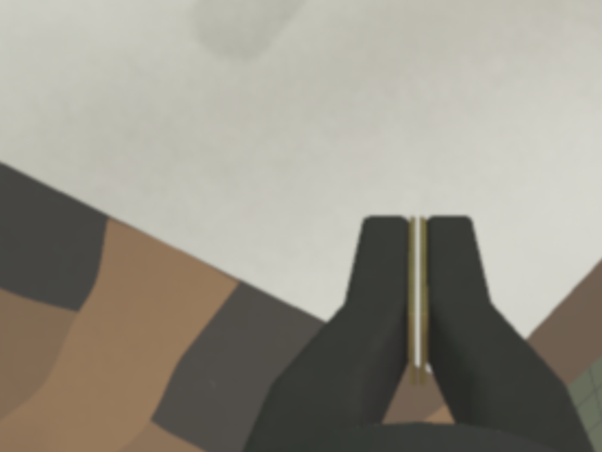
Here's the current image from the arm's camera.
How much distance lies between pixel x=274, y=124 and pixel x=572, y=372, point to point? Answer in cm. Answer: Roughly 17.5cm in a straight line.
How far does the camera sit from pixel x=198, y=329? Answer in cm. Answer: Around 40.5cm.
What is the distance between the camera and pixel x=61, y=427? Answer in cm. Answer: Close to 44.3cm.
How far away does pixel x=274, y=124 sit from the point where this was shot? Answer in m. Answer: Approximately 0.345m.
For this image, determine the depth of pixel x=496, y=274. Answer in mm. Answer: About 376mm.
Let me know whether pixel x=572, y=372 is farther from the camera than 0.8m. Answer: no
